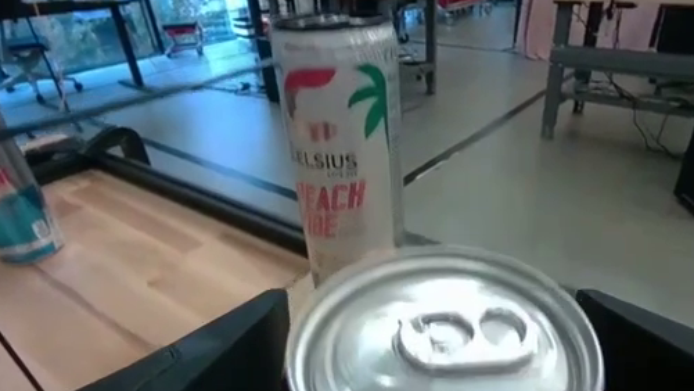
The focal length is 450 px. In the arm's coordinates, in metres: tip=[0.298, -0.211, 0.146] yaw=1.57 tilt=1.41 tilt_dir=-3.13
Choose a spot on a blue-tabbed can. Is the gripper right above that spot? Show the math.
Blue-tabbed can: pixel (2, 192)
Where the gripper would land: (445, 313)
Gap right in the image ≈ -0.348 m
Gap up in the image ≈ 0.250 m
Image right, in the arm's axes = (cos(yaw), sin(yaw)) = (cos(1.57), sin(1.57)) = (0.001, 1.000)
Image up, in the arm's axes = (-sin(yaw), cos(yaw)) = (-1.000, 0.001)
Move = gap right * image right + gap up * image up = -0.348 * (0.001, 1.000) + 0.250 * (-1.000, 0.001) = (-0.250, -0.348) m
Target = tip + move = (0.298, -0.211) + (-0.250, -0.348) = (0.048, -0.559) m
Length of the move = sqrt((-0.250)^2 + (-0.348)^2) = 0.428 m
Lined up (within 0.02 m)? 0.428 >= 0.02, so no
